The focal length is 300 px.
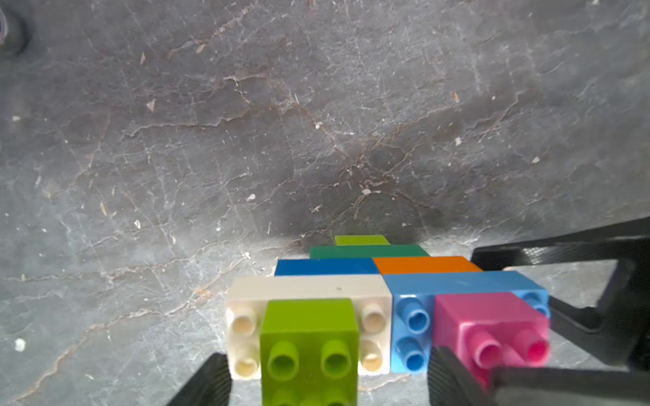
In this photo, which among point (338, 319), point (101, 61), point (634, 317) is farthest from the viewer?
point (101, 61)

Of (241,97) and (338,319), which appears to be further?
(241,97)

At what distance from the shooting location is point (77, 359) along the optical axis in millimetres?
193

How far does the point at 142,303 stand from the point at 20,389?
0.324 ft

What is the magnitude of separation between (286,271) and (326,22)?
13.3cm

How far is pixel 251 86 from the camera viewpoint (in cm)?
17.6

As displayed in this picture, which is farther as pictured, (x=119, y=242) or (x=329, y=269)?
(x=119, y=242)

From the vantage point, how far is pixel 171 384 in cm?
19.9

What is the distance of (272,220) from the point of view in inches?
7.36

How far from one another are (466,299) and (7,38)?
252mm

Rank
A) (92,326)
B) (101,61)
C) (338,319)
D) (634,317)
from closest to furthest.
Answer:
1. (338,319)
2. (634,317)
3. (101,61)
4. (92,326)

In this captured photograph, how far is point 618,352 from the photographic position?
0.467ft

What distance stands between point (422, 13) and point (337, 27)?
0.050 m

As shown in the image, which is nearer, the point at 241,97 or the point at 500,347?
the point at 500,347

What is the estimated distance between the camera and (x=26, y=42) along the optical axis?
16.6cm

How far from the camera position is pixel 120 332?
0.631 feet

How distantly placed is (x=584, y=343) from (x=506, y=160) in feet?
0.329

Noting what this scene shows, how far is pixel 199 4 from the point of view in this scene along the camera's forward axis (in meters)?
0.168

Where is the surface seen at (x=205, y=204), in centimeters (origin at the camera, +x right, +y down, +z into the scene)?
(-7.3, 0.1, 18.4)

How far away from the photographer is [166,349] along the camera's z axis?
195 millimetres

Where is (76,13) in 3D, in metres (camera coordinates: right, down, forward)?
(-0.139, -0.099, 0.166)

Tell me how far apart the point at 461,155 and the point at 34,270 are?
274mm

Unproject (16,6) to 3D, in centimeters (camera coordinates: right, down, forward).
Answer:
(-17.0, -10.2, 16.4)
